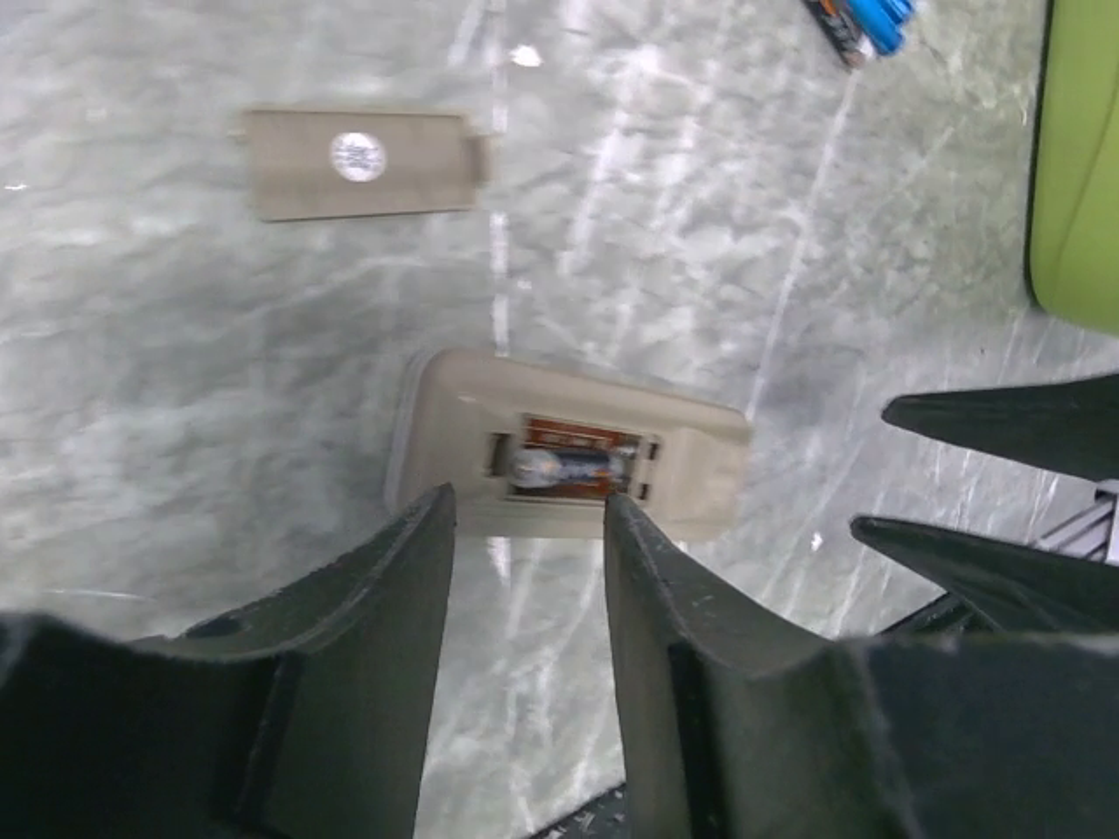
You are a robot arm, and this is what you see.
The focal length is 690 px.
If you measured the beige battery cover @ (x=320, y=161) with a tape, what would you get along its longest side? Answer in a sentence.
It's about 60 millimetres long.
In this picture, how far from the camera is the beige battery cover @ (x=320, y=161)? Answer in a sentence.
I'd say 158 millimetres.
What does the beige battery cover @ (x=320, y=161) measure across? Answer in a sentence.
I'd say 24 millimetres.
